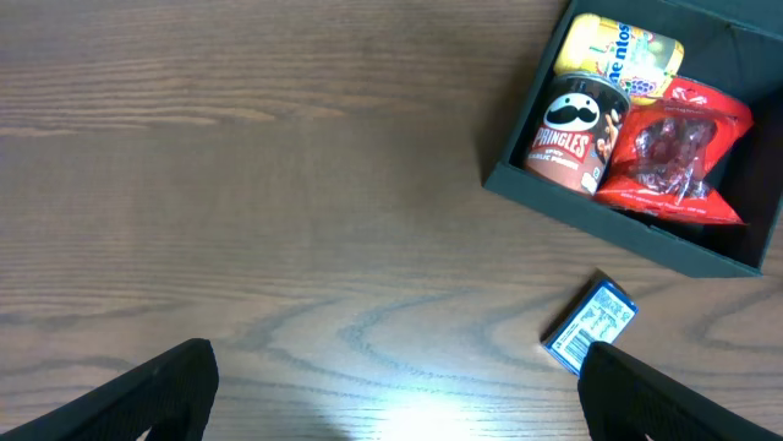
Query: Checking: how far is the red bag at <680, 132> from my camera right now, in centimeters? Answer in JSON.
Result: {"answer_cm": 32.6}
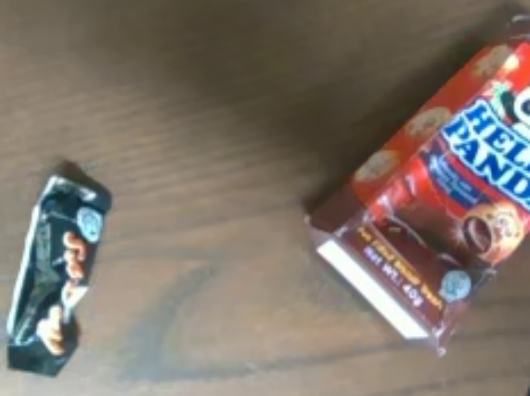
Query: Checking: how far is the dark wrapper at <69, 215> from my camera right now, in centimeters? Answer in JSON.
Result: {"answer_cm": 31.8}
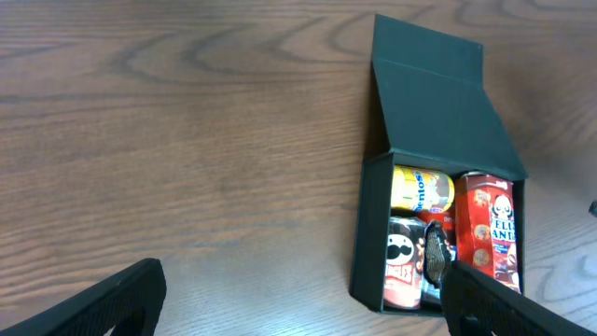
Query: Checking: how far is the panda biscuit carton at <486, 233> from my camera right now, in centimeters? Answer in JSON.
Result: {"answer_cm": 35.4}
